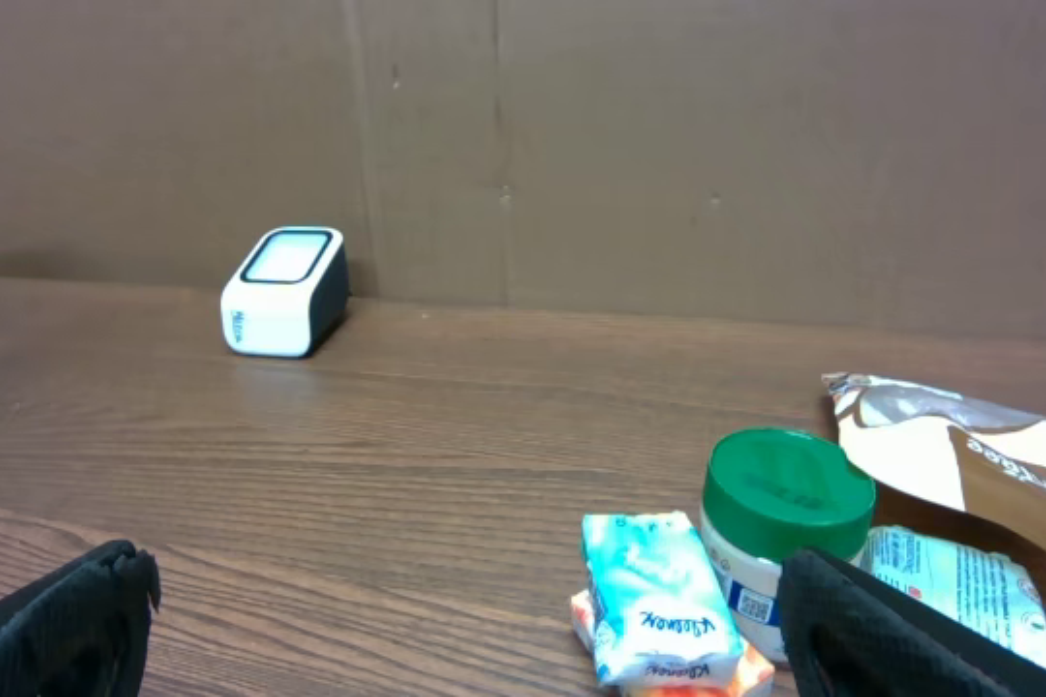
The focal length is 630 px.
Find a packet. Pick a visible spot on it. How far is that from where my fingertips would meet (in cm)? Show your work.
Where the fingertips would meet: pixel (477, 576), depth ≈ 9.5 cm
Packet: pixel (667, 632), depth ≈ 23.9 cm
Forward = object depth − fingertip depth = 23.9 − 9.5 = 14.4 cm
Right of the fingertips ≈ 7.2 cm
Down from the fingertips ≈ 7.5 cm
Straight-line distance = √(forward² + right² + down²) = √(14.4² + 7.2² + 7.5²) = 17.8 cm
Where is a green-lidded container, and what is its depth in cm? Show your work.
Position in the image: (787, 492)
Opposite edges: (704, 494), (874, 494)
Span in pixels = 874 − 704 = 170 px
Real span ≈ 6.7 cm
Depth = focal length × real span ÷ span in pixels = 630 × 6.7 ÷ 170 = 24.8 cm
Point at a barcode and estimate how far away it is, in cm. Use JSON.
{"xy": [752, 603], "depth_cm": 26.2}
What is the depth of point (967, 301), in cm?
53.6
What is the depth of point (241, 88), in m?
0.643
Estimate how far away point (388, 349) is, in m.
0.585
